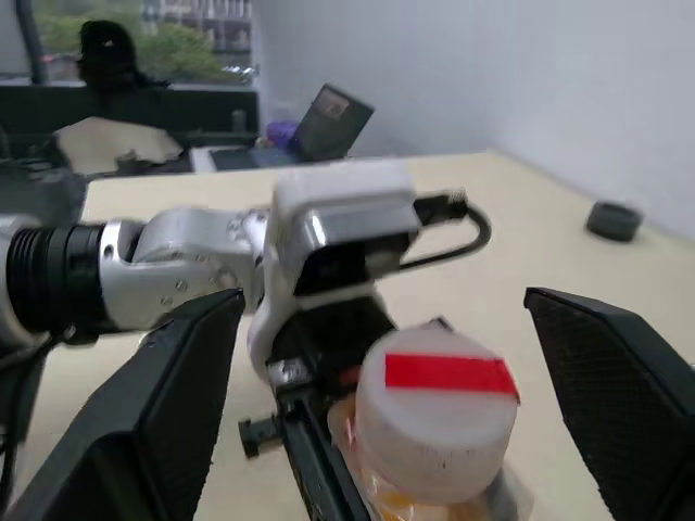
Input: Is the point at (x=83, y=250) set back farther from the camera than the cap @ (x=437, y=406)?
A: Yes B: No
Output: A
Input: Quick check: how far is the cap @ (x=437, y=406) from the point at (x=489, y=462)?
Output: 0.017 m
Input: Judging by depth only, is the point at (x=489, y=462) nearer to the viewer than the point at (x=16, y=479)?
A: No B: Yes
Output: B
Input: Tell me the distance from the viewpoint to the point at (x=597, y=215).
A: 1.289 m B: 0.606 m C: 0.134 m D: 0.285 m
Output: B
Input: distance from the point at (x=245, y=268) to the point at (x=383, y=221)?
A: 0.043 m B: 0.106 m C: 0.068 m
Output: B
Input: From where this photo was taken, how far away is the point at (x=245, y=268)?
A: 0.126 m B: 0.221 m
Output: B
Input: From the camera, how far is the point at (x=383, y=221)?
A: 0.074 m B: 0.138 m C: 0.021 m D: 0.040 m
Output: B
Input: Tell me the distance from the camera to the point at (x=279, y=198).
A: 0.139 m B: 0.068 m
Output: A
